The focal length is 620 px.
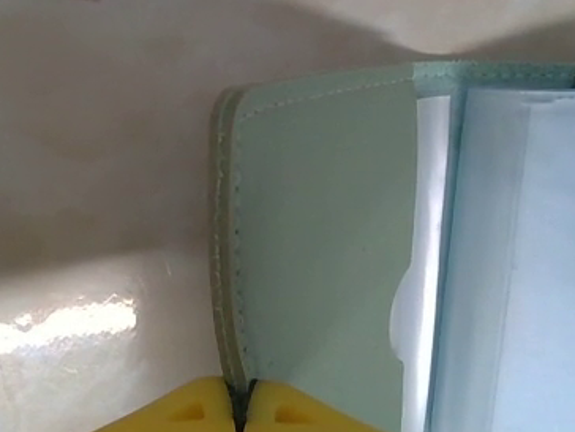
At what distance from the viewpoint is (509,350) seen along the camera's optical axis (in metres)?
0.14

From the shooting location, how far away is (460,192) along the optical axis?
0.14 meters

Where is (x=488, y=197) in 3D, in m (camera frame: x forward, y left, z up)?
(0.133, -0.042, 0.004)

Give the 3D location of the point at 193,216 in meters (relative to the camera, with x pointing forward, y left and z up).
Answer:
(0.122, 0.019, 0.000)

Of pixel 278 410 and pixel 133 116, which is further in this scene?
pixel 133 116

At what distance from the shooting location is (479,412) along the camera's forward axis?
148 mm

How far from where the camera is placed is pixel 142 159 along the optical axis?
0.11 m

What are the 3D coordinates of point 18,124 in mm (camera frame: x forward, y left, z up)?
(104, 47, 16)

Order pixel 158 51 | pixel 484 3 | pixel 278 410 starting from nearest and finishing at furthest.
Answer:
pixel 278 410 < pixel 158 51 < pixel 484 3

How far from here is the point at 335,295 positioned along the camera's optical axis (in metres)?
0.12

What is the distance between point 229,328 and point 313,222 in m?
0.03

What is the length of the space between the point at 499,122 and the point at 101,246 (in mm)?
83

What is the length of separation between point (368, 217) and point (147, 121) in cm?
4.8

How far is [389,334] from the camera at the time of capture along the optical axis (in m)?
0.14

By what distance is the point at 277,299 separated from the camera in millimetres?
114

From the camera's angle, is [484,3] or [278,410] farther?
[484,3]

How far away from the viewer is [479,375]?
0.478 feet

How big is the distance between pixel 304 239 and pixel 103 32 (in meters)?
0.05

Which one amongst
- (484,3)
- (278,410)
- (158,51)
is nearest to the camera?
(278,410)

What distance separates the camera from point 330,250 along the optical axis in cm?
12.2

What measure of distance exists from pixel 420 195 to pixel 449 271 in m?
0.02

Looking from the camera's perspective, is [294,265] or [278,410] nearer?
[278,410]

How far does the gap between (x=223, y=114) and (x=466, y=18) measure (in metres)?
0.06
